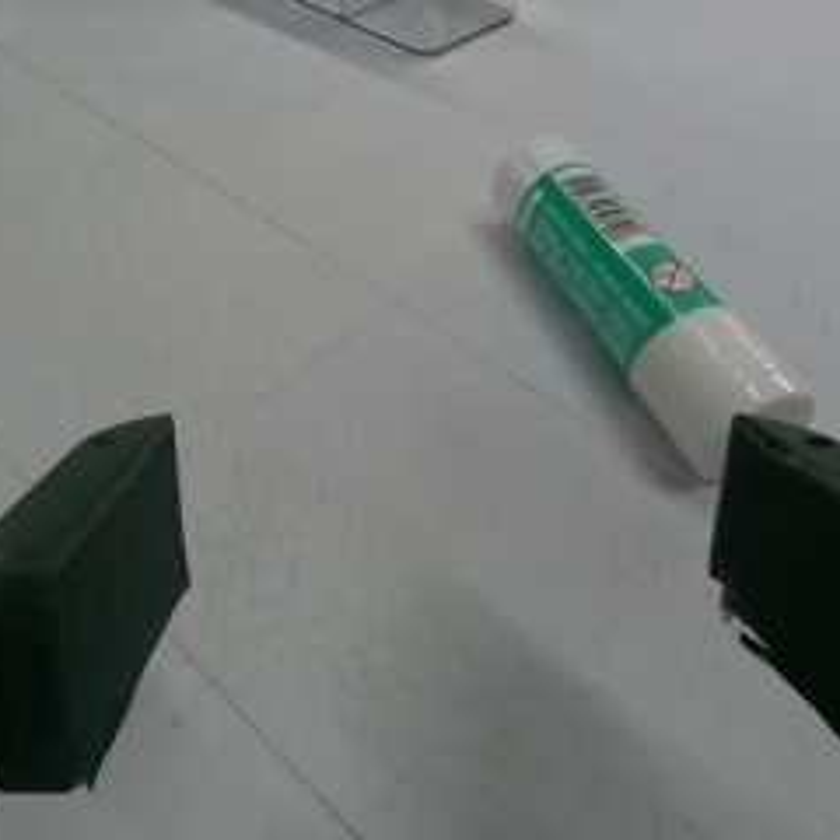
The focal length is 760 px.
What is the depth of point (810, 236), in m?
0.216
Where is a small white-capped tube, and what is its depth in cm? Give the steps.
Position in the image: (705, 372)
Edges: (598, 339), (683, 266)
Apparent size = sqrt((683 - 598)^2 + (339 - 266)^2) = 112 px
Physical size: about 2.3 cm
Depth = focal length * physical size / apparent size = 760 * 2.3 / 112 = 15.6 cm
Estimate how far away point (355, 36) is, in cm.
28.7
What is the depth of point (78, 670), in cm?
6.8
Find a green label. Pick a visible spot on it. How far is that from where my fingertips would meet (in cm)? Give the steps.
Where the fingertips would meet: pixel (440, 463), depth: about 11.2 cm
Green label: pixel (624, 281), depth: about 16.5 cm
Ahead = object depth - fingertip depth = 16.5 - 11.2 = 5.3 cm
Right of the fingertips: about 4.4 cm
Down from the fingertips: about -3.6 cm
Total distance = sqrt(ahead^2 + right^2 + down^2) = sqrt(5.3^2 + 4.4^2 + (-3.6)^2) = 7.8 cm
